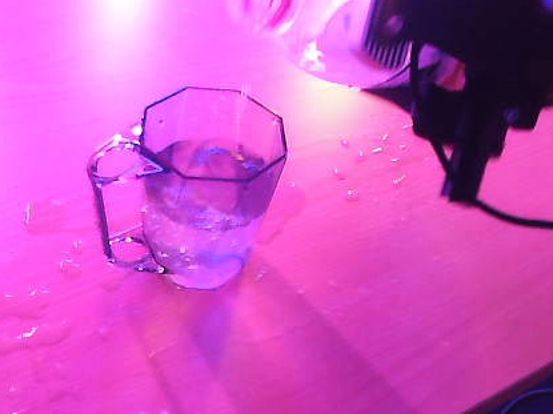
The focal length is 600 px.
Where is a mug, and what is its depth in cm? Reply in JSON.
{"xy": [205, 152], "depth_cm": 36.8}
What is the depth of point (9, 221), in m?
0.398
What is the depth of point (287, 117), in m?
0.509
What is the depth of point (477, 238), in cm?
43.1
